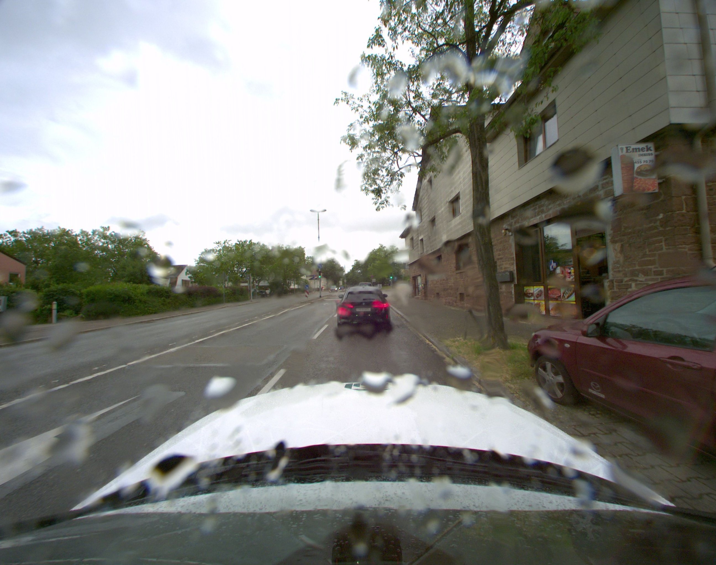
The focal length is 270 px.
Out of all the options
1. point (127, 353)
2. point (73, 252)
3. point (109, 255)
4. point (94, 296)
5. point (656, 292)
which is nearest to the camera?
point (656, 292)

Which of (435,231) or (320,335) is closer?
(320,335)

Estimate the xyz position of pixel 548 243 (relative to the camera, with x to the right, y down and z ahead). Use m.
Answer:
(5.92, -1.18, 8.54)

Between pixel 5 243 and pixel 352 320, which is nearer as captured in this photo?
pixel 352 320

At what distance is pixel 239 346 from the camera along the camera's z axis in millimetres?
6912

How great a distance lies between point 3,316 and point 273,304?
1538cm

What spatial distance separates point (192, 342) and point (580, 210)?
35.3ft

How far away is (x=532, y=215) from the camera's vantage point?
321 inches

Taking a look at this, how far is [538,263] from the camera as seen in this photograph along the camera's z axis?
8.31 meters

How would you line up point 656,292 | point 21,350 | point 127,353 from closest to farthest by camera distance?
point 656,292 < point 127,353 < point 21,350

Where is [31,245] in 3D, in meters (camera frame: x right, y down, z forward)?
(-58.63, -6.23, 47.36)

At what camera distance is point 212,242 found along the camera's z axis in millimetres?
52899

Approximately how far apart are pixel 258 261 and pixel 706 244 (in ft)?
186

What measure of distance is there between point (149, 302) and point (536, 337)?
22.6m

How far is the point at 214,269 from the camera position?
167ft

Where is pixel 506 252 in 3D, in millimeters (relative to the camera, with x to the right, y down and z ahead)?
(5159, -1030, 9633)

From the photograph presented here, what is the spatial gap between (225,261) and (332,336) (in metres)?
50.1

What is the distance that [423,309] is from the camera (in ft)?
48.2

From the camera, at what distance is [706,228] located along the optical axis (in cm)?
464

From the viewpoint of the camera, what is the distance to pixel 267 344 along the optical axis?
23.3 ft

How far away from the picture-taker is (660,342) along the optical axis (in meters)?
2.09

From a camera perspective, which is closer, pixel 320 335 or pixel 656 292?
pixel 656 292

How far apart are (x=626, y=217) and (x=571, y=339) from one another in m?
4.32
